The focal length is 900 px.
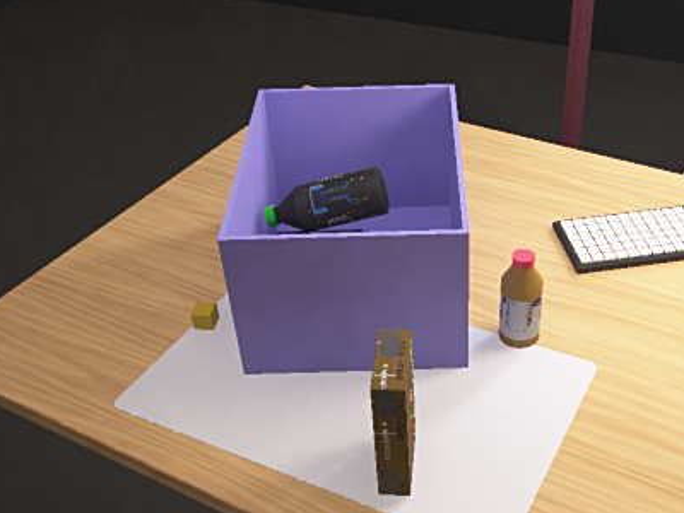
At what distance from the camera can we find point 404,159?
1463 mm

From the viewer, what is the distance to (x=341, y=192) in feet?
4.17

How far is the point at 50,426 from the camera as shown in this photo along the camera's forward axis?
1.20m

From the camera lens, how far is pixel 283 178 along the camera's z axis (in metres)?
1.50

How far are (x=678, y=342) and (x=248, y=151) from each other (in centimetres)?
64.8

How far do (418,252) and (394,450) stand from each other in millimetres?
243

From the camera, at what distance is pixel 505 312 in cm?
119.5

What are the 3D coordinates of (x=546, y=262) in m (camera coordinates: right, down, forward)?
(0.315, 0.009, 1.371)

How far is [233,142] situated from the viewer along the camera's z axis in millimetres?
1745

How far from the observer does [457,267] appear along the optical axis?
1097 millimetres

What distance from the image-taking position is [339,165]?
1.48 meters

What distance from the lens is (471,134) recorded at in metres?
1.71

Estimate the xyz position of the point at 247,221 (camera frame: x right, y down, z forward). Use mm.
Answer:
(-127, -47, 1241)

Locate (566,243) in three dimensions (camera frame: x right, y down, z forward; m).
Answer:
(0.350, -0.021, 1.382)
